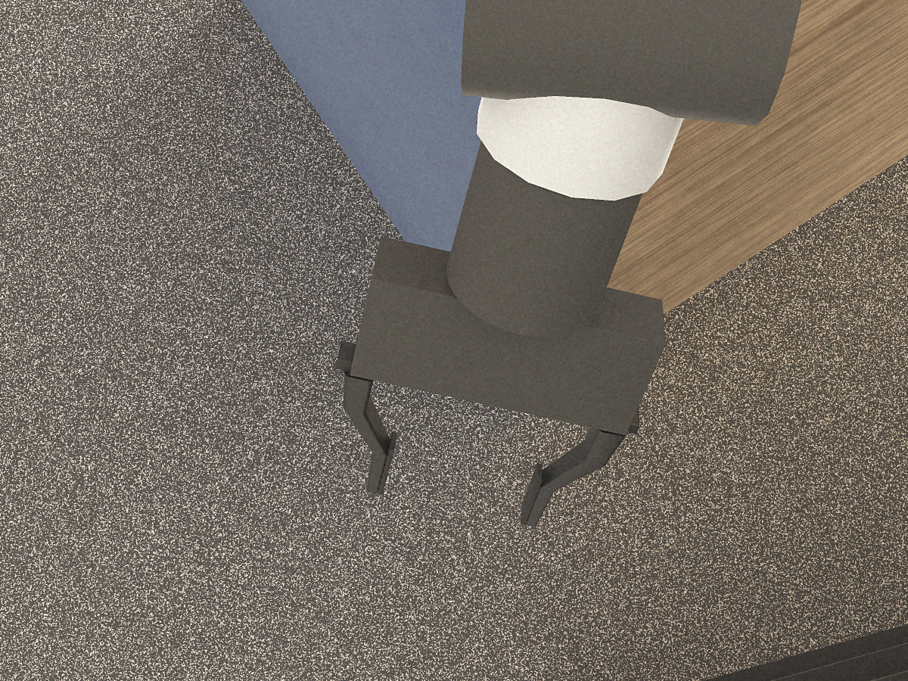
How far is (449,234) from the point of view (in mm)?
1538

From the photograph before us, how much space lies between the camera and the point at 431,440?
6.011 ft

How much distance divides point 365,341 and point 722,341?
139.2 centimetres

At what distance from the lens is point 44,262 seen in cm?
189.6

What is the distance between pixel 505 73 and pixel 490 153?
4.8 cm

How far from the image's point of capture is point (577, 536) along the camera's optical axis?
5.904ft

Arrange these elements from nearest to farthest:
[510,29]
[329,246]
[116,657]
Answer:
[510,29], [116,657], [329,246]

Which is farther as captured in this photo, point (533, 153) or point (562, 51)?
point (533, 153)

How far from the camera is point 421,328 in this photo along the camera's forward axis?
0.529 metres

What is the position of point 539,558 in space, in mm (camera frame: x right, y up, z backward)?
(118, -302, -1793)

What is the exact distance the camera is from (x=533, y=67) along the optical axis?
1.370ft

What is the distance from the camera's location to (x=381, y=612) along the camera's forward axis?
5.833 feet

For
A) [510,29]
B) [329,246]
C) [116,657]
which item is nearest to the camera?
[510,29]

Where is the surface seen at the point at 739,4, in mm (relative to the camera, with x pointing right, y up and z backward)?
(87, 102, -394)

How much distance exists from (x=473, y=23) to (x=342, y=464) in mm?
1455

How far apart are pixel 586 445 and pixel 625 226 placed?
0.132m

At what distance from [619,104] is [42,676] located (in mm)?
1558

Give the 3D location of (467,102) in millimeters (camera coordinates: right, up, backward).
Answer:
(11, 200, -1090)

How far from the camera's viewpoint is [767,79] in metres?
0.410

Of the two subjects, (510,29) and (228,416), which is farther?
(228,416)

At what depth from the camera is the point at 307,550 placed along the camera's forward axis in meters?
1.798

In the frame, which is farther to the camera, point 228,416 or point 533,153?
point 228,416

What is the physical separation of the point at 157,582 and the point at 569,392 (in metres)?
1.362
